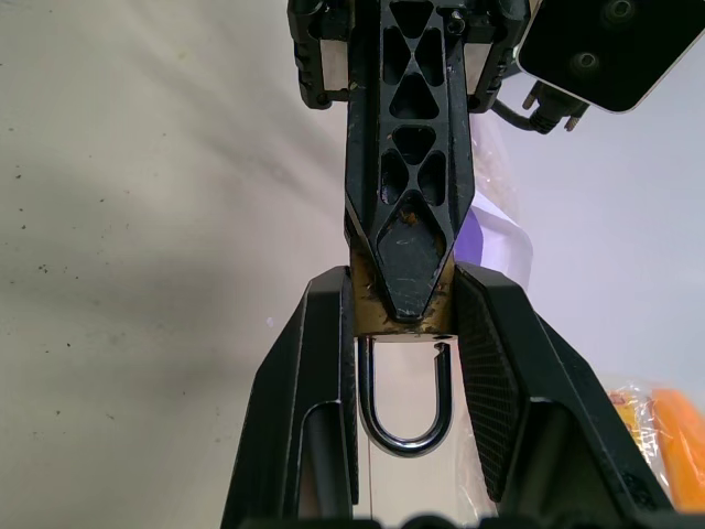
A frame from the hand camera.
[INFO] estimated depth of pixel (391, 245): 9.0 cm
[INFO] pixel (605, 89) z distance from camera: 13.1 cm
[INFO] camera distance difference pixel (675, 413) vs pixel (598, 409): 29.5 cm
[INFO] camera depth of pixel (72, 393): 14.5 cm
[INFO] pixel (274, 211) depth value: 26.6 cm
